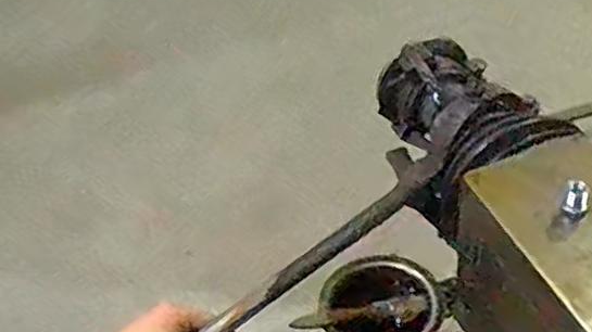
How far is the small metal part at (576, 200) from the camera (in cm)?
47.5
